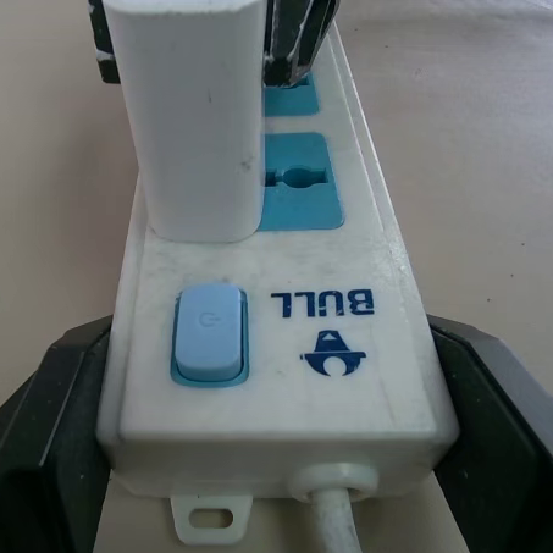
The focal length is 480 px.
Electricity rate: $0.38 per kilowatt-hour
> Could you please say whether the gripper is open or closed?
Open
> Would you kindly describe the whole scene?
A white power strip with blue socket faces and a light blue switch lies on a plain, pale surface. A white block-shaped object stands upright on it, and a white cable comes out of the near end. Black gripper parts are visible on either side.
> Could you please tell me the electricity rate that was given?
$0.38 per kilowatt-hour
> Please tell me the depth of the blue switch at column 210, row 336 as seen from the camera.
Approx. 3.2 inches.
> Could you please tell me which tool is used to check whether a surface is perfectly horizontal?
A spirit level
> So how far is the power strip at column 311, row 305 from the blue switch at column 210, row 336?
Approx. 0.8 inches.
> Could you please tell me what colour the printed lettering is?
Dark blue
